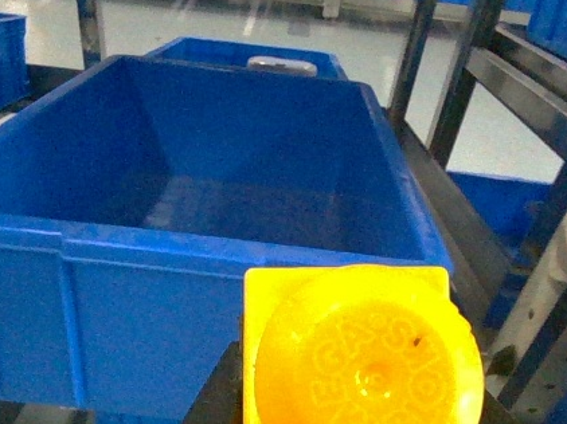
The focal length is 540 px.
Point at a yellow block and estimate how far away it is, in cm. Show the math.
Pixel: (366, 375)
Edges: (245, 409), (480, 409)
Apparent size = 480 - 245 = 235 px
Physical size ≈ 3.0 cm
Distance = focal length * physical size / apparent size = 540 * 3.0 / 235 = 6.9 cm
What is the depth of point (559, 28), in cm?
101.4
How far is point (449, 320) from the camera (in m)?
0.069
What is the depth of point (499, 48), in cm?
99.0
